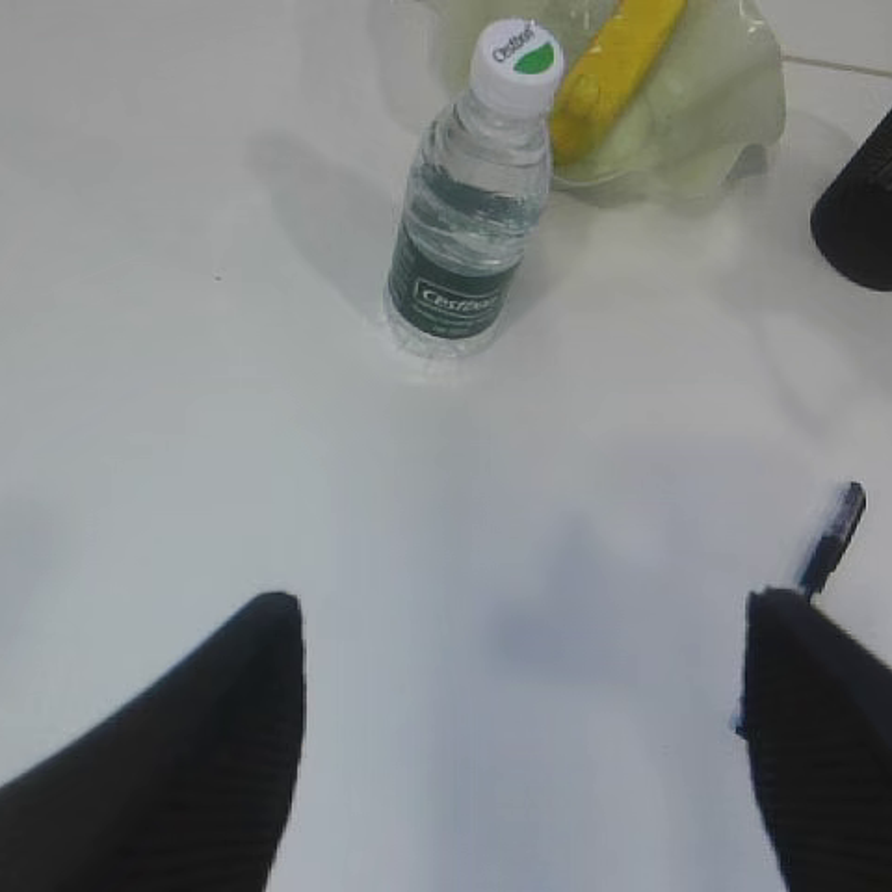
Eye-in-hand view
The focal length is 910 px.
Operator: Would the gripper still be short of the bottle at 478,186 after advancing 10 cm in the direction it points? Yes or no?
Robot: yes
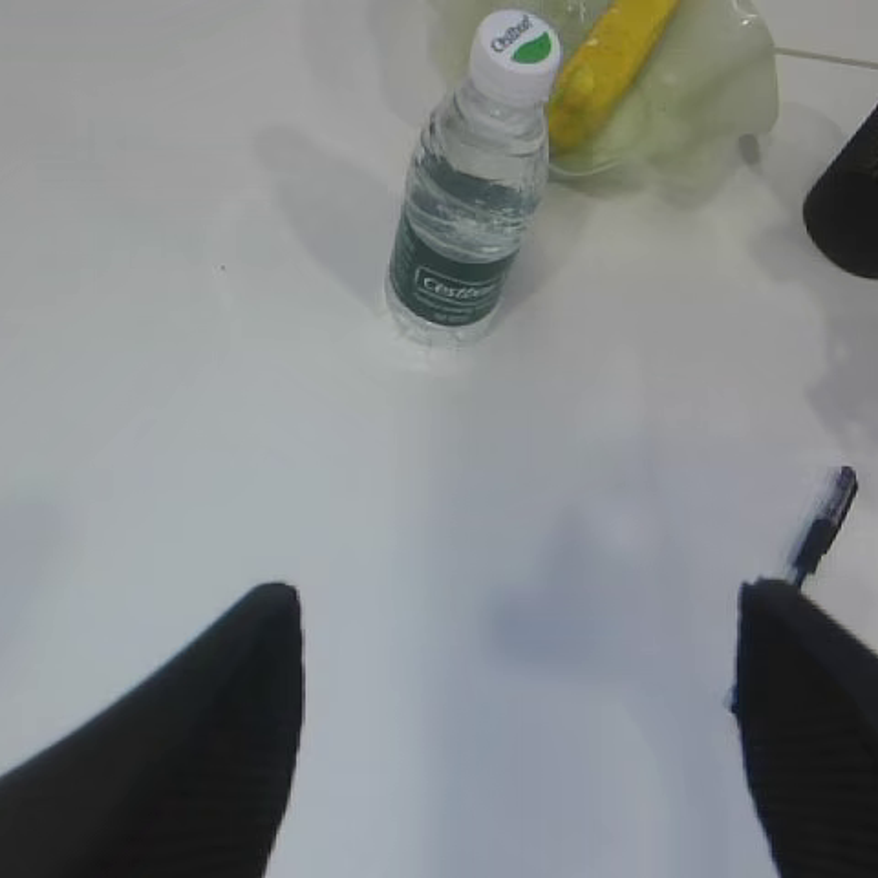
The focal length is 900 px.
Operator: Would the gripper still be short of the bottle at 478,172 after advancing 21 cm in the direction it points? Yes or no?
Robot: yes
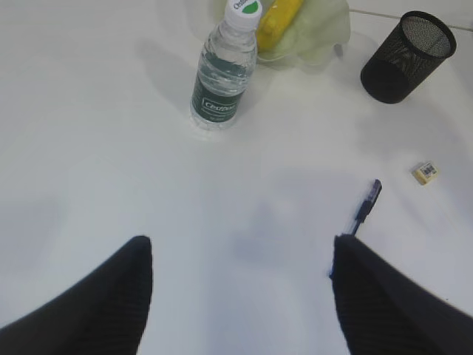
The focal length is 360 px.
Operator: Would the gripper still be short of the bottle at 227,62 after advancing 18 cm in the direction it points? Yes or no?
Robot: yes
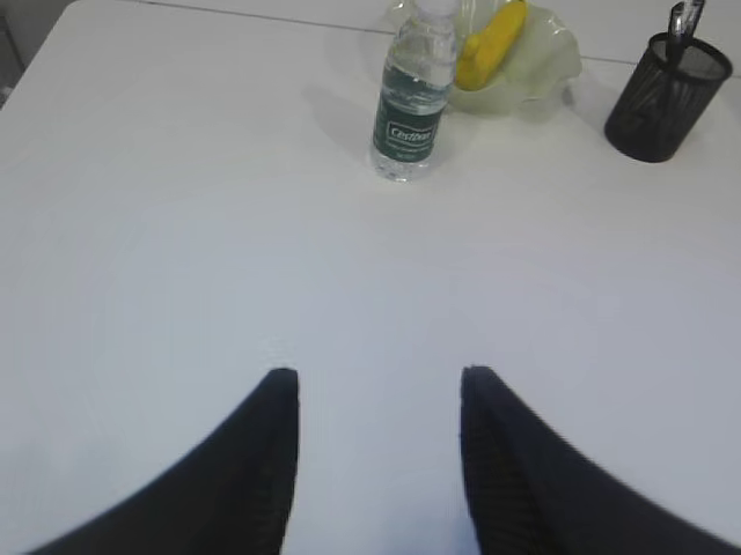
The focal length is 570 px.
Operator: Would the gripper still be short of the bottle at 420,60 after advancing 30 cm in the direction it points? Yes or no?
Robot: yes
